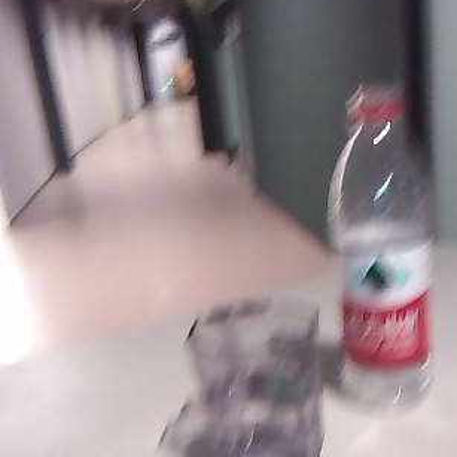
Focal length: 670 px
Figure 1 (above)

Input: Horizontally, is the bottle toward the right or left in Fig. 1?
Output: right
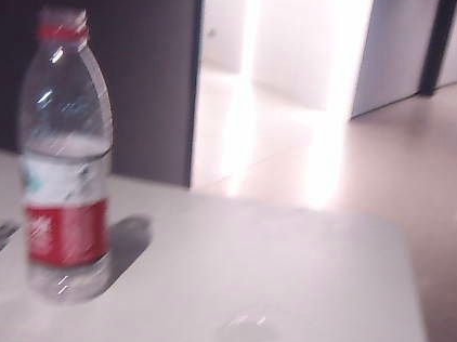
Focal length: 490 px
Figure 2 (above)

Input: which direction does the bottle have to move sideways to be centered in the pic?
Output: right
